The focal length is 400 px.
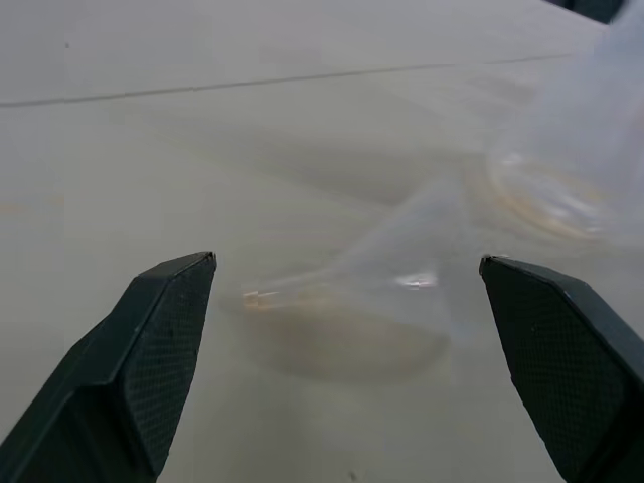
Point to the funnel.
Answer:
(403,286)

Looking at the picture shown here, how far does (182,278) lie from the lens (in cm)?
7.9

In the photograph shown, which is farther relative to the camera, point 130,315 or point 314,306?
point 314,306

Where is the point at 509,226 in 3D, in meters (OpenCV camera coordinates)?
(0.100, -0.009, 0.210)

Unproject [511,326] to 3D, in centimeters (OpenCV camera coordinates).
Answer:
(4.2, 1.8, 8.7)

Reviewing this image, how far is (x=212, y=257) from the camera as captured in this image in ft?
0.326

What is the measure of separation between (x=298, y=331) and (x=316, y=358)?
0.012 metres

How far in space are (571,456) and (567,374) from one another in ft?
0.045

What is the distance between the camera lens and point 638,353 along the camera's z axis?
5.9 centimetres

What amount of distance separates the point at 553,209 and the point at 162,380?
22.6 centimetres

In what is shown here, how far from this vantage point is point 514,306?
0.283 ft

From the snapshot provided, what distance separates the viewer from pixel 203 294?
0.093 m

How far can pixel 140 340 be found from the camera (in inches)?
2.40

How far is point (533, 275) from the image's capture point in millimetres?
80

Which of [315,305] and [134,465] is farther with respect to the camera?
[315,305]

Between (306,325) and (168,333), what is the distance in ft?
0.251

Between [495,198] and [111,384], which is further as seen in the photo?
[495,198]

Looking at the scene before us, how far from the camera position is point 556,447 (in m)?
0.070
